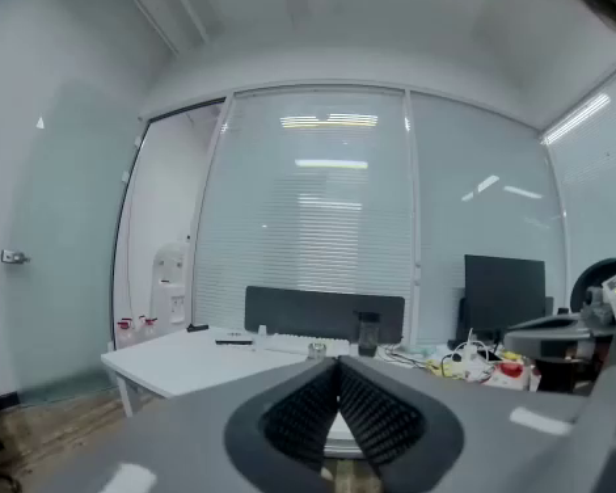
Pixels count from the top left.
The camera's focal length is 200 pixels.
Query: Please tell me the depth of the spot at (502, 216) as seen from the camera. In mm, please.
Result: 835
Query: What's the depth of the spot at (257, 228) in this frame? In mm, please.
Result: 1043
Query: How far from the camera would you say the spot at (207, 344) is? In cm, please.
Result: 73.1
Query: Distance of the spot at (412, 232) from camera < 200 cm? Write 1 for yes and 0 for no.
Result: 1
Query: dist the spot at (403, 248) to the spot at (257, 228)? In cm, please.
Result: 75.7
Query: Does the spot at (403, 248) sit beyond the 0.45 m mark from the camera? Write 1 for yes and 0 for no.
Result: 1
